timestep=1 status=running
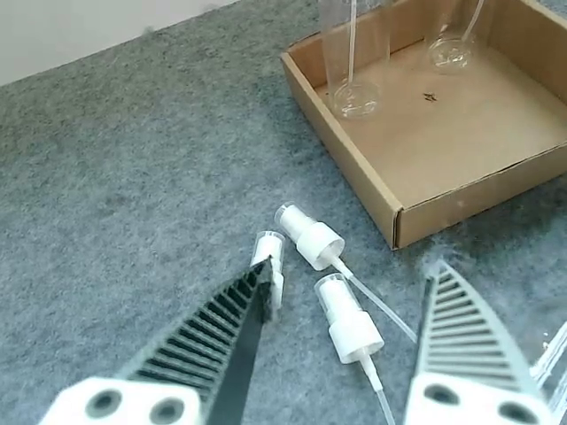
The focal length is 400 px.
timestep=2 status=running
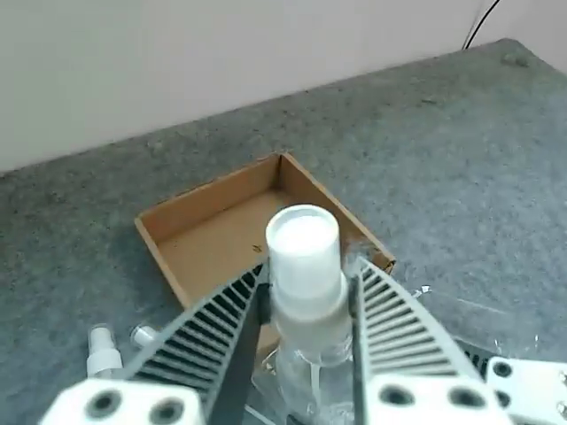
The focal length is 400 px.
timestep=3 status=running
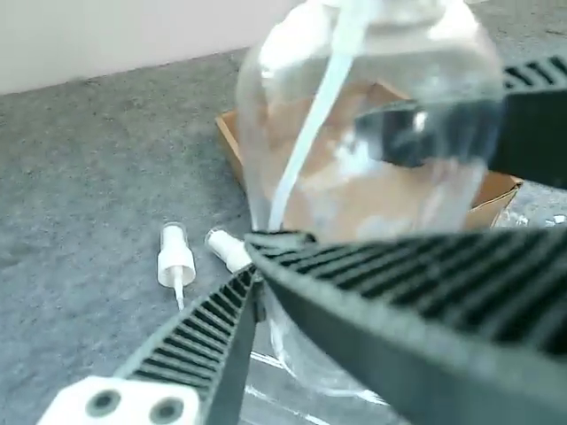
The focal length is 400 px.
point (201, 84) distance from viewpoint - 18.1 inches
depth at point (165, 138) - 15.6 inches
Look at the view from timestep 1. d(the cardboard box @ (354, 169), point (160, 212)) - 5.6 inches
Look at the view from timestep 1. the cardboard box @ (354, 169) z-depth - 9.1 inches
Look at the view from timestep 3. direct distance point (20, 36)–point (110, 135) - 6.8 inches
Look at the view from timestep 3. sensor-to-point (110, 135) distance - 15.8 inches
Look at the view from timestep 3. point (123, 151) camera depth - 15.1 inches
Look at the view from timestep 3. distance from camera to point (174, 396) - 2.9 inches
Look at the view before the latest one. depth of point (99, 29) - 14.9 inches
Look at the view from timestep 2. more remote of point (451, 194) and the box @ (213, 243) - point (451, 194)
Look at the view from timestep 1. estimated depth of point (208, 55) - 15.1 inches
